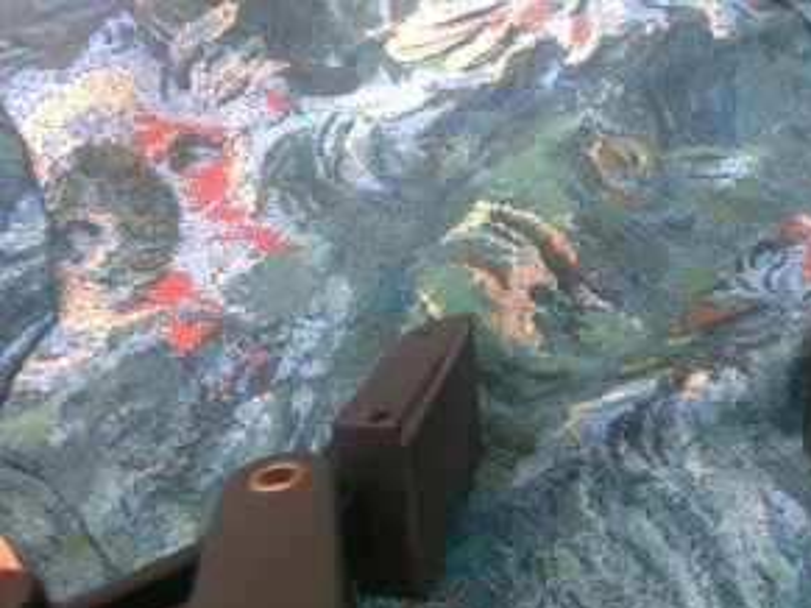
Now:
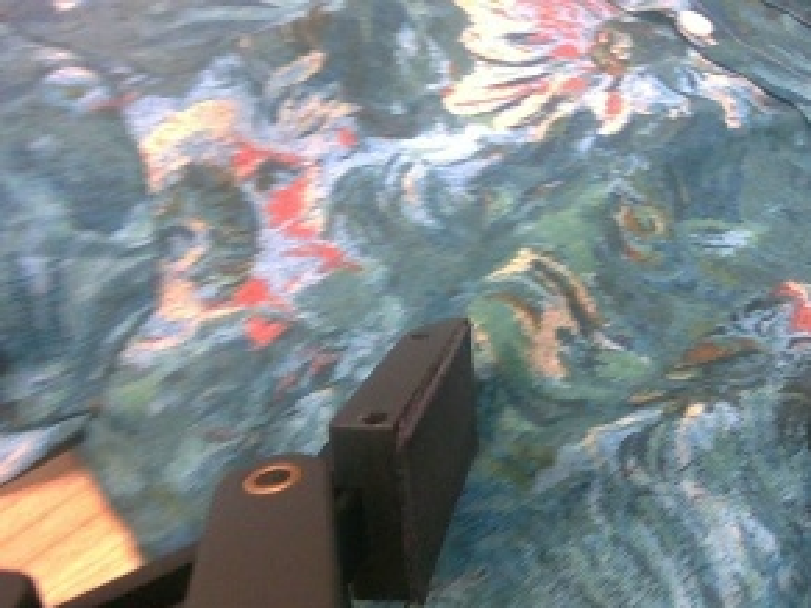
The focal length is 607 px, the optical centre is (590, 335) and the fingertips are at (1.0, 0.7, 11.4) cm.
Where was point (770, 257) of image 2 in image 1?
[777, 186]
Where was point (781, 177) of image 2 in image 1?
[783, 89]
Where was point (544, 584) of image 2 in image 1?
[532, 595]
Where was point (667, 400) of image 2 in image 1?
[664, 368]
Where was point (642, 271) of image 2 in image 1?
[628, 211]
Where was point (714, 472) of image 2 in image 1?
[721, 447]
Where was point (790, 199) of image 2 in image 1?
[795, 114]
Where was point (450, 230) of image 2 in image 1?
[400, 192]
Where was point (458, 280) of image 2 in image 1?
[411, 247]
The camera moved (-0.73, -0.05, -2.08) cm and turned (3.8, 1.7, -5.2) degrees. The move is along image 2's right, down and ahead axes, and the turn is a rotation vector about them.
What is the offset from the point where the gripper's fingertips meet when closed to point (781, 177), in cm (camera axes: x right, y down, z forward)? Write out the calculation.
Match in image 1: (783, 89)
Lens distortion: small
With the camera's turn undone = (783, 89) rotated by (-3.8, -1.7, 5.2) degrees = (778, 154)
Shift in y = 154 - 177 = -23 px
Pixels from centre = 154 - 335 = -181 px
Depth = (focal length · move down - pixels from centre · move ahead) / shift = (607 · (-0.05) - (-181) · (-2.08)) / (-23) = (-30.35 - 376.48) / (-23) = -406.83 / (-23) = 17.7 cm
Right of the camera = (x - centre x) · depth / focal length = (781 - 590) · 17.7 / 607 = 5.6 cm
Down from the camera = (y - centre y) · depth / focal length = (177 - 335) · 17.7 / 607 = -4.6 cm
Offset = (right, down, depth) - fingertips = (5.6, -4.6, 17.7) - (1.0, 0.7, 11.4) = (4.6, -5.3, 6.3) cm
Between the fingers? no
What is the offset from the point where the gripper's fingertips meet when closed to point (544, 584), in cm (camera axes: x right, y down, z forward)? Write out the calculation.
Match in image 1: (532, 595)
Lens distortion: small
With the camera's turn undone = (532, 595) rotated by (-3.8, -1.7, 5.2) degrees = (486, 638)
Shift in x = 486 - 544 = -58 px
Pixels from centre = 486 - 590 = -104 px
Depth = (focal length · move right - pixels from centre · move ahead) / shift = (607 · (-0.73) - (-104) · (-2.08)) / (-58) = (-443.11 - 216.32) / (-58) = -659.43 / (-58) = 11.4 cm
Right of the camera = (x - centre x) · depth / focal length = (544 - 590) · 11.4 / 607 = -0.9 cm
Down from the camera = (y - centre y) · depth / focal length = (584 - 335) · 11.4 / 607 = 4.7 cm
Offset = (right, down, depth) - fingertips = (-0.9, 4.7, 11.4) - (1.0, 0.7, 11.4) = (-1.9, 4.0, 0.0) cm
Between the fingers? no
